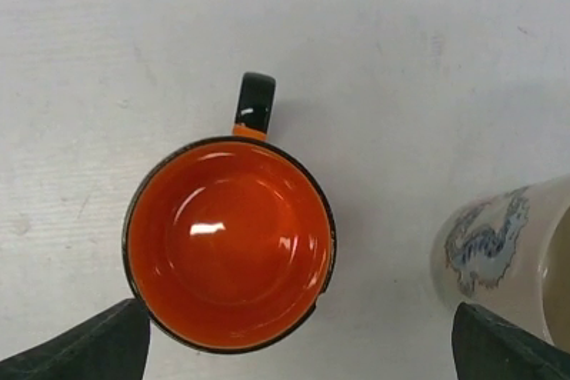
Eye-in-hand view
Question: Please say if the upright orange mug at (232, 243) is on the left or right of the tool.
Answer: left

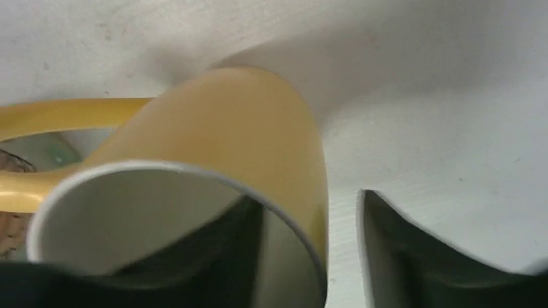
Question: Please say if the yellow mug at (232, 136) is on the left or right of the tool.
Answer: left

